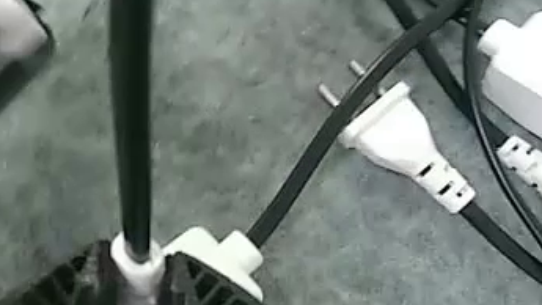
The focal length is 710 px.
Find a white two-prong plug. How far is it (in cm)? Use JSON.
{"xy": [390, 132], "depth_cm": 20.7}
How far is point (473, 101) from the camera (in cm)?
21.5
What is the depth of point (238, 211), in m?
0.212
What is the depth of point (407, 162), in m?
0.205
